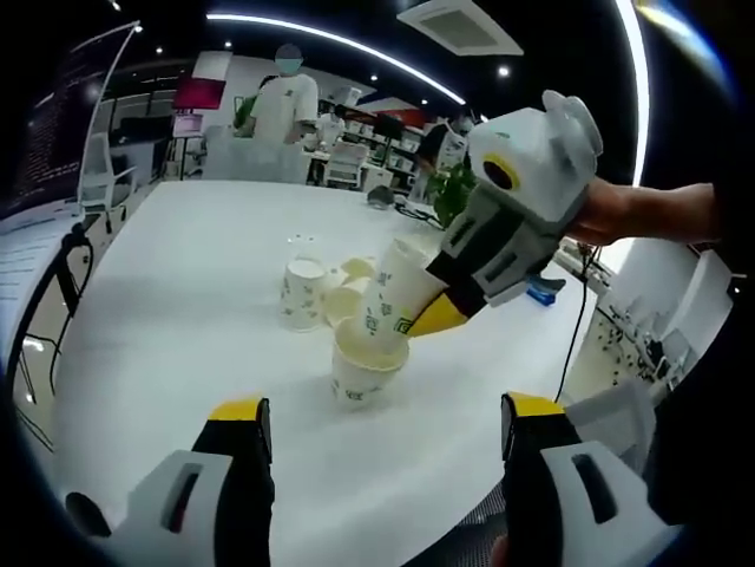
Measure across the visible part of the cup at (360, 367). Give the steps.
Physical size ≈ 5.9 cm
Opposite edges: (332, 357), (391, 378)
Size in pixels = √((391 - 332)² + (378 - 357)²) = 63 px
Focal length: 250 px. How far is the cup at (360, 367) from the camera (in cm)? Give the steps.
Depth = focal length · physical size / size in pixels = 250 · 5.9 / 63 = 23.4 cm
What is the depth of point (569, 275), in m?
1.438
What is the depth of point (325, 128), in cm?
273.8
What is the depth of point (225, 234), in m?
0.491
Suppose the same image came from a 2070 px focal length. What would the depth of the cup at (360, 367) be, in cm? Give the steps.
Depth = focal length · physical size / size in pixels = 2070 · 5.9 / 63 = 193.9 cm
